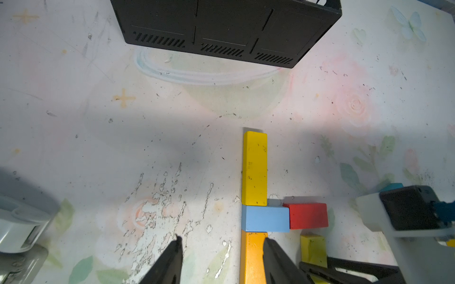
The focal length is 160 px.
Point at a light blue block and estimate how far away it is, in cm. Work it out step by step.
Location: (264, 219)
Endpoints: (241, 218), (289, 219)
Apparent size = √((289 − 241)² + (219 − 218)²) = 48 px
Actual size ≈ 6.2 cm
Distance from the camera = focal length × actual size ÷ apparent size = 160 × 6.2 ÷ 48 = 20.7 cm
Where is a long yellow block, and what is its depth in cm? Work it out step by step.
Location: (255, 139)
Endpoints: (242, 168), (266, 168)
Apparent size = 266 − 242 = 24 px
Actual size ≈ 3.2 cm
Distance from the camera = focal length × actual size ÷ apparent size = 160 × 3.2 ÷ 24 = 21.3 cm
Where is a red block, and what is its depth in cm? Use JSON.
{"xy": [308, 214], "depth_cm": 21.3}
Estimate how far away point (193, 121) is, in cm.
21.1
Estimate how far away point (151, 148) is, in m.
0.192
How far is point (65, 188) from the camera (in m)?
0.166
